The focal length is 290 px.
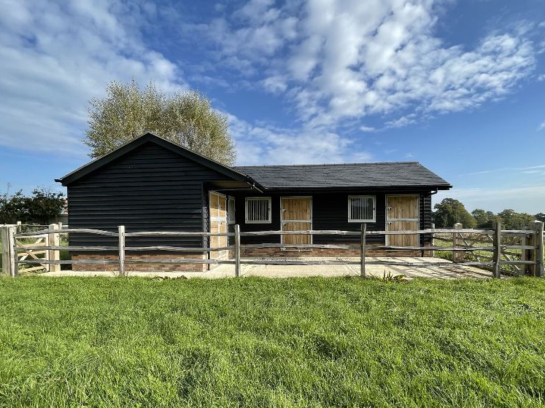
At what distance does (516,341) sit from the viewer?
10.4 feet

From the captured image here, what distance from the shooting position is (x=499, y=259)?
270 inches

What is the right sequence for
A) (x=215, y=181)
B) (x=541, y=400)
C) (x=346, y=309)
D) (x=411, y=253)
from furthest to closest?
(x=411, y=253) > (x=215, y=181) > (x=346, y=309) > (x=541, y=400)

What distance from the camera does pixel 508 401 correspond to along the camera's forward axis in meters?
2.18

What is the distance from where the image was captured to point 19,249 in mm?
7577

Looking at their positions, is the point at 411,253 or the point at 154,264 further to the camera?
the point at 411,253

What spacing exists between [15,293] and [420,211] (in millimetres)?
12177

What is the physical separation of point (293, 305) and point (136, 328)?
2.21 meters

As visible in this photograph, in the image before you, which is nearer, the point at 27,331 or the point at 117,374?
the point at 117,374

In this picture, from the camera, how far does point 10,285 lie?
620 centimetres

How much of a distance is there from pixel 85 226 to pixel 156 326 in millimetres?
6795

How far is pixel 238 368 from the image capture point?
2612 millimetres

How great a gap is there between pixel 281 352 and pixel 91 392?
5.48 ft

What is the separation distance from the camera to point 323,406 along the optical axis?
212 cm

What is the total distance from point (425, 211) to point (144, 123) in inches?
880

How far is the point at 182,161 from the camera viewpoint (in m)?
8.46

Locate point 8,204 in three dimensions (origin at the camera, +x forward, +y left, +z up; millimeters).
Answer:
(23530, 21802, -27)

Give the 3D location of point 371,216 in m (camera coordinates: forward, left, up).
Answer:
(11.34, -3.93, -0.50)

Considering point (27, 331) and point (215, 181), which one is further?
point (215, 181)

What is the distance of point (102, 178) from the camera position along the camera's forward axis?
8731 millimetres

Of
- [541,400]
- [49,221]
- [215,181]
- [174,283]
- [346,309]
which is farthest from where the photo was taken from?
[49,221]

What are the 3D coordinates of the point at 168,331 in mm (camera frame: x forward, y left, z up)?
(3453, 1252, -1548)

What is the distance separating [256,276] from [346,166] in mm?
8513
